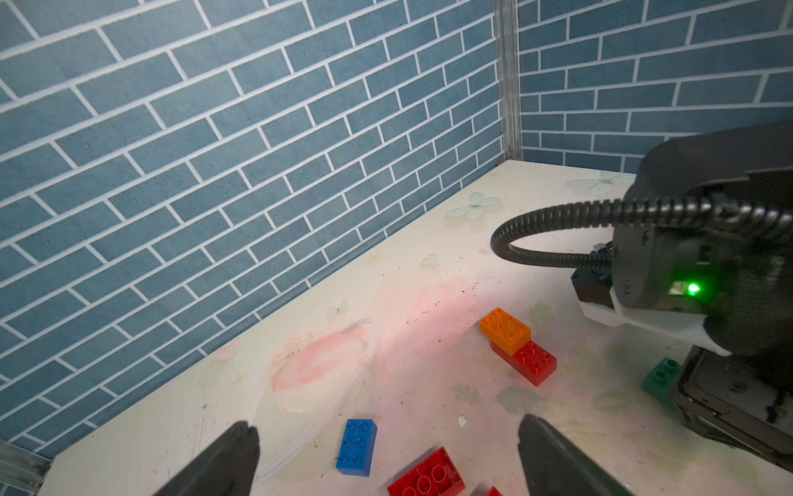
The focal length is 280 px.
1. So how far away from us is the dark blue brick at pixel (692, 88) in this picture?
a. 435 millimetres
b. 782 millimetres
a. 435 millimetres
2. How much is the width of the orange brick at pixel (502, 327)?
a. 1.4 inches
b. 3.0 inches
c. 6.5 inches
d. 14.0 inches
a. 1.4 inches
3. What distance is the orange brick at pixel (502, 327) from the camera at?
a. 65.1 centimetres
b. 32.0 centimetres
b. 32.0 centimetres
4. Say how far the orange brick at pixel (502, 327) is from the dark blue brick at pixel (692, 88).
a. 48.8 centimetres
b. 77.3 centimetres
a. 48.8 centimetres
